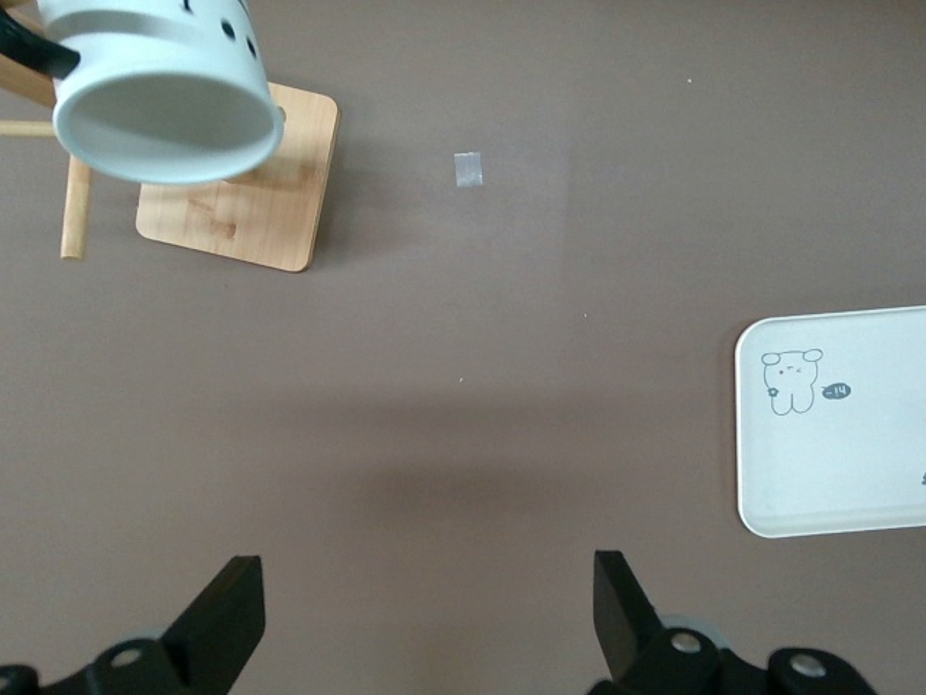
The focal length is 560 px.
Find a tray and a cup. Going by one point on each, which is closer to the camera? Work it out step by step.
Tray: pixel (831, 384), depth ≈ 54.0 cm
Cup: pixel (162, 90), depth ≈ 25.4 cm
Depths: 25.4 < 54.0
Closer to the camera: cup
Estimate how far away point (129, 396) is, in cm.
53.3
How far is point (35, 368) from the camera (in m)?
0.529
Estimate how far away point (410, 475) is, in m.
0.545
